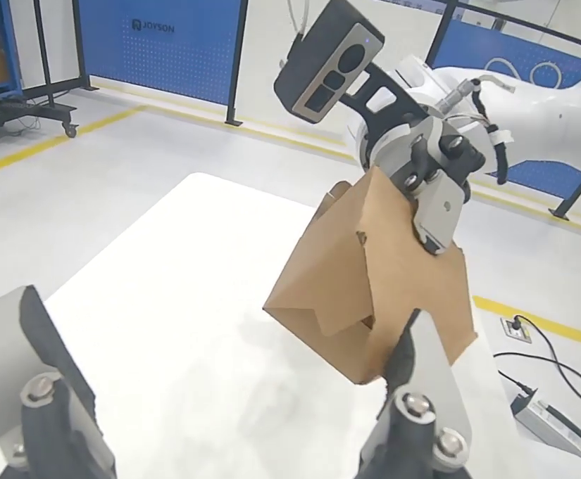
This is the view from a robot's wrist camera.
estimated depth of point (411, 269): 0.17 m
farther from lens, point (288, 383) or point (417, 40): Point (417, 40)
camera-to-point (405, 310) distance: 0.15 m
